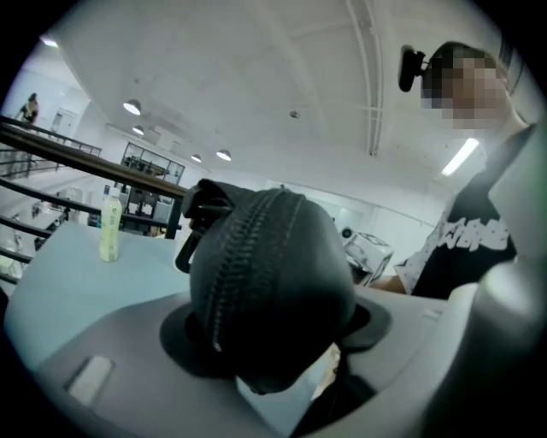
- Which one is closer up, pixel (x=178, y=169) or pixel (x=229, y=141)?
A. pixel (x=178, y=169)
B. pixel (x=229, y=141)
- B
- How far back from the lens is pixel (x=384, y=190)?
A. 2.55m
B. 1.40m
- A
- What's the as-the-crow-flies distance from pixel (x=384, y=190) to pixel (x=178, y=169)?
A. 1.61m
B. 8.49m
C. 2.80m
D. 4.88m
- B
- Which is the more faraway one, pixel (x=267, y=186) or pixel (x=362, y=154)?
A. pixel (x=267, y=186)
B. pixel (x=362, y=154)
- A
